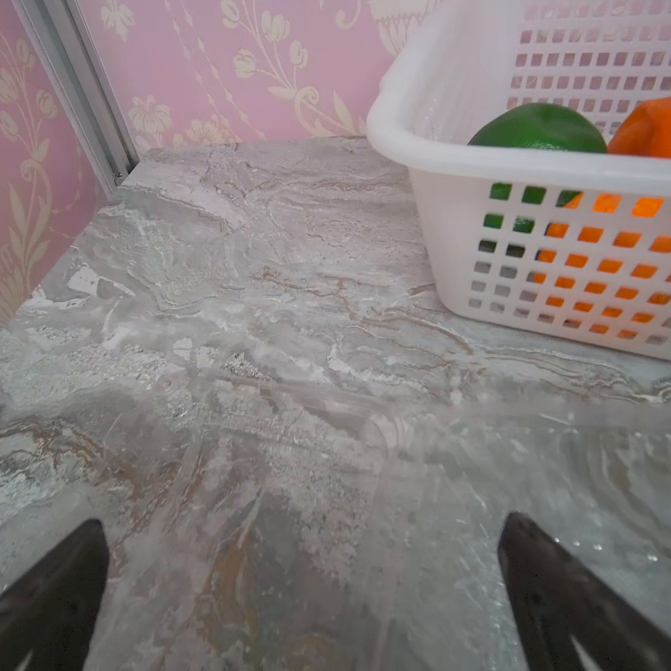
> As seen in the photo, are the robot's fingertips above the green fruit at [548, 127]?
No
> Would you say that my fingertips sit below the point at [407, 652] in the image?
No
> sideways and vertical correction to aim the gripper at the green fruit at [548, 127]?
Right by 12.3 centimetres; up by 7.3 centimetres
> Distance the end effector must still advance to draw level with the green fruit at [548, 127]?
Approximately 15.6 centimetres
